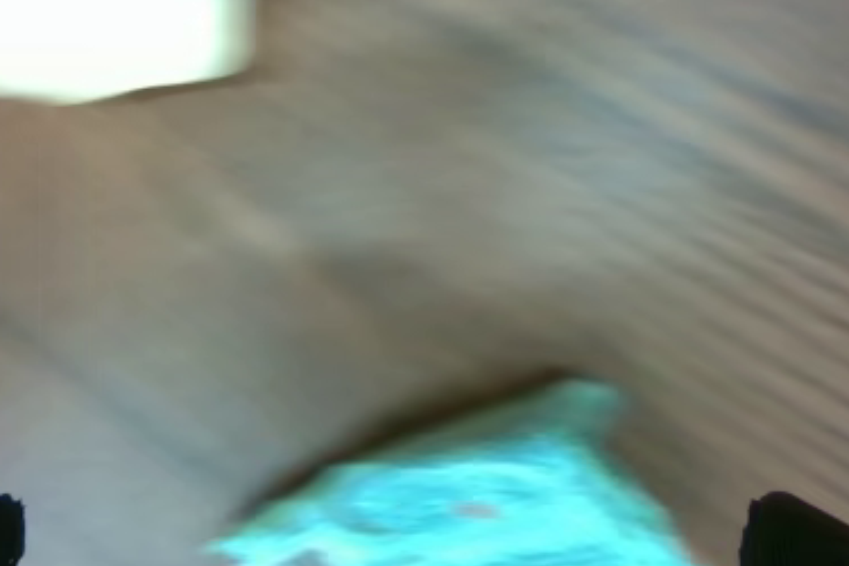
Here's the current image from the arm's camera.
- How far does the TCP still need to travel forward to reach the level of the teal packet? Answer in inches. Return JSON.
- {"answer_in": 3.2}
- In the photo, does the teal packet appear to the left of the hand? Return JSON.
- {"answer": false}
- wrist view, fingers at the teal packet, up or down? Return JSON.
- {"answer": "down"}
